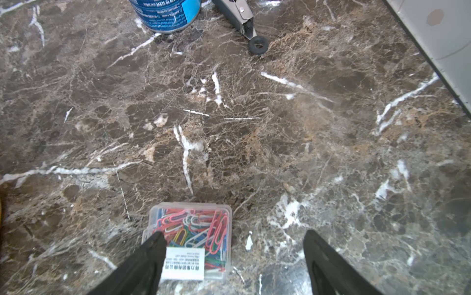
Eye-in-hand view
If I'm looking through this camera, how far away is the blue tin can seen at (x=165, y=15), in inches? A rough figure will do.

7 in, roughly.

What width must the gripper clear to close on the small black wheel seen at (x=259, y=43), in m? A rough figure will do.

The small black wheel seen at (x=259, y=43): about 0.02 m.

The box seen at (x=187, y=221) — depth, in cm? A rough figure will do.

Depth: 14 cm.

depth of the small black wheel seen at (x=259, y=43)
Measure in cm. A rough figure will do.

I'd estimate 20 cm.

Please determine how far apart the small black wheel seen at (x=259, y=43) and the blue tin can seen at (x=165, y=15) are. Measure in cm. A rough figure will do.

It comes to 11 cm.

